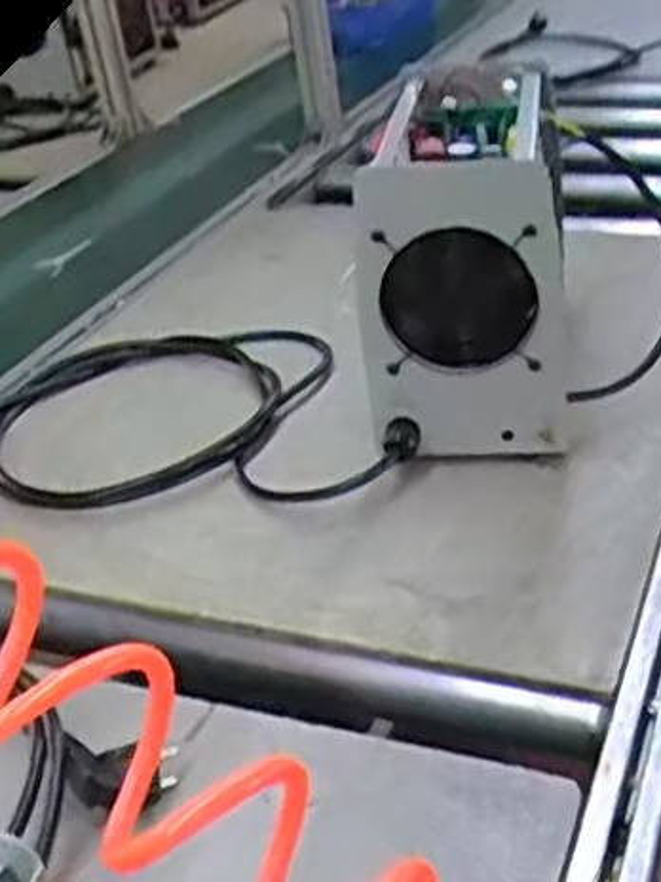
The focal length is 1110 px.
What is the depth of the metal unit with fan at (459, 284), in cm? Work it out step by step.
Edges: (449, 69), (469, 457)
Physical size ≈ 32.0 cm
Size in pixels = √((469 - 449)² + (457 - 69)²) = 389 px
Depth = focal length × physical size / size in pixels = 1110 × 32.0 / 389 = 91.3 cm
